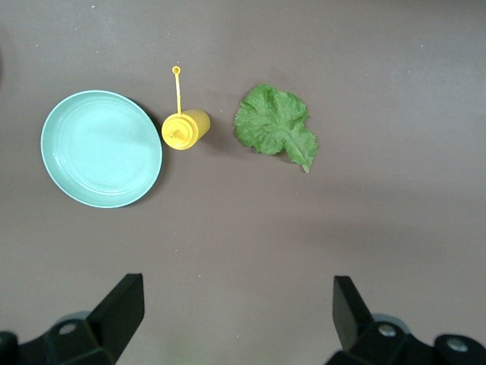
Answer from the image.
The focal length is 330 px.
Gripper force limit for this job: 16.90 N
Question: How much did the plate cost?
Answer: Can't tell from the photo.

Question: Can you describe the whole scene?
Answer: A round turquoise plate, a small yellow container with a thin stem ending in a ring, and a green leaf sit on a plain grey surface. Two black gripper parts reach in from the bottom corners, and nothing is being held.

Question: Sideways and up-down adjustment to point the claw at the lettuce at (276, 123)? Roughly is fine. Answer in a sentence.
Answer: Lining up the fingers on the lettuce at (276, 123) means moving them 37 mm to the right and 84 mm up.

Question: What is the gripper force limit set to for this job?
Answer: The gripper force limit is set to 16.90 N.

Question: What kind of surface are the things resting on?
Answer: A plain, flat grey surface.

